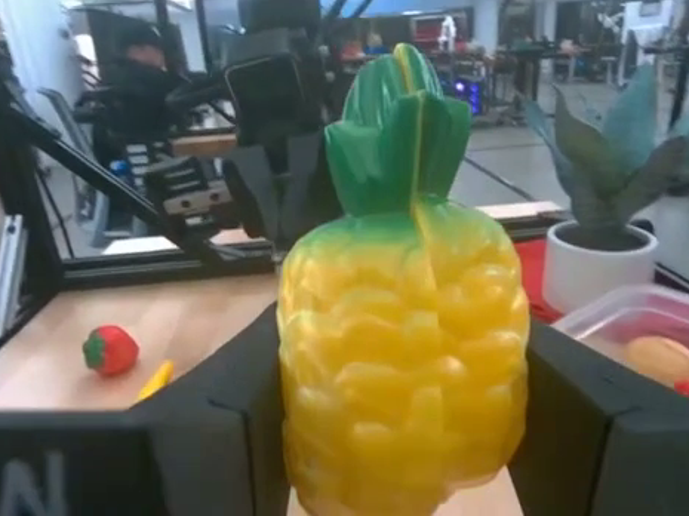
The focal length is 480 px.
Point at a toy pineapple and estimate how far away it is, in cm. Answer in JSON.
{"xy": [403, 352], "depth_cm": 7.1}
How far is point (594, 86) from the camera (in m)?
4.71
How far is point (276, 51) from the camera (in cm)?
28.8
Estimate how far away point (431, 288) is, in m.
0.07
